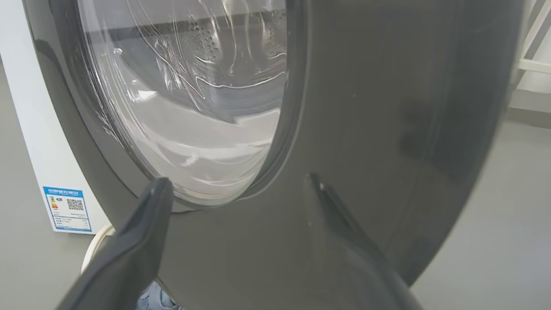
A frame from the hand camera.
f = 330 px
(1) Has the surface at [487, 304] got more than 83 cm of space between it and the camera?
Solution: no
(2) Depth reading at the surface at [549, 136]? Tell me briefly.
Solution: 123.9 cm, roughly.
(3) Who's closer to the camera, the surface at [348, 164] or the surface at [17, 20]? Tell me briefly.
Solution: That's the surface at [348, 164].
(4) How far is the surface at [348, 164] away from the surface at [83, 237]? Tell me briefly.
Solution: Around 62.0 cm, point to point.
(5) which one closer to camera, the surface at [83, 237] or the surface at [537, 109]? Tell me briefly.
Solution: The surface at [83, 237], it seems.
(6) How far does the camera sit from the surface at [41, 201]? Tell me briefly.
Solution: Close to 64.0 cm.
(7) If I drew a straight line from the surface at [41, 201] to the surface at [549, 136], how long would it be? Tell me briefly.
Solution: Around 158.3 cm.
